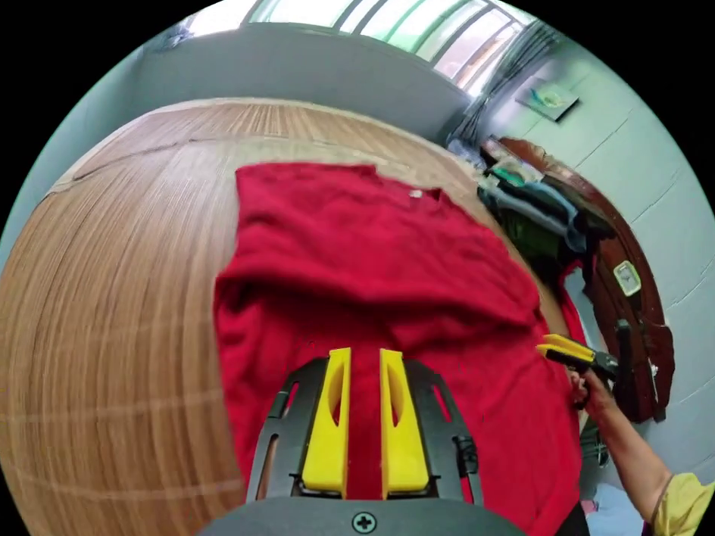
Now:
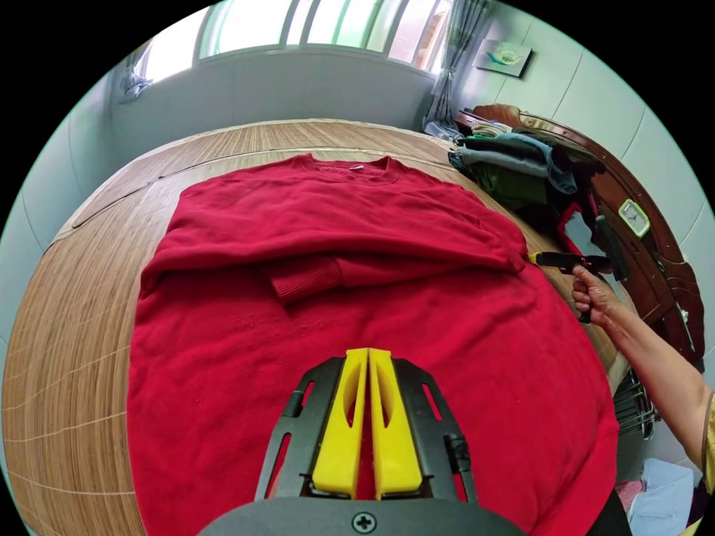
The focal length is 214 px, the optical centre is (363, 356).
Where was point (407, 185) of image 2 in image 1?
[457, 225]
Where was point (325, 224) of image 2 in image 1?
[423, 274]
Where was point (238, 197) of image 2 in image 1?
[320, 202]
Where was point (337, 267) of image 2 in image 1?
[439, 326]
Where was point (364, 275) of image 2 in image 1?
[453, 334]
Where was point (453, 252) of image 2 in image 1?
[502, 317]
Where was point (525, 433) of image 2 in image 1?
[528, 460]
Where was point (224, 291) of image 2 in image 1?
[337, 326]
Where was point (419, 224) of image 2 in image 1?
[474, 279]
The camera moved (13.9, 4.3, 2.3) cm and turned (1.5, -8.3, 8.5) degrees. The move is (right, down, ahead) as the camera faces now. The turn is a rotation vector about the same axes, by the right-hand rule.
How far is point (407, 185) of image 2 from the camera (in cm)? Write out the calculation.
Match in image 1: (457, 225)
Lens distortion: too large to triangulate
Estimated depth: about 39.2 cm
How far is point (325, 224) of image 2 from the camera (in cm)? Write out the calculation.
Match in image 1: (423, 274)
Lens distortion: too large to triangulate
Estimated depth: about 21.8 cm
